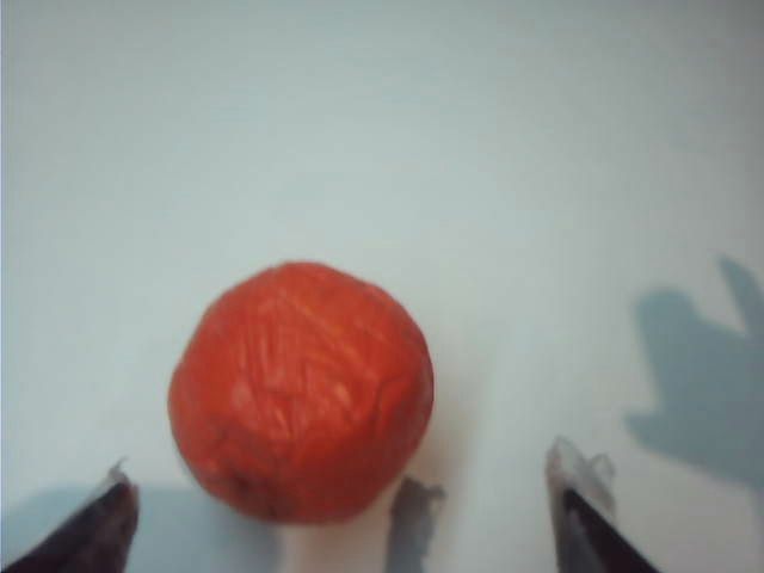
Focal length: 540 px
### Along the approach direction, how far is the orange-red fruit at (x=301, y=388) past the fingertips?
3.3 centimeters

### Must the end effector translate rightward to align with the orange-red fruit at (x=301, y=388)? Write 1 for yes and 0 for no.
0

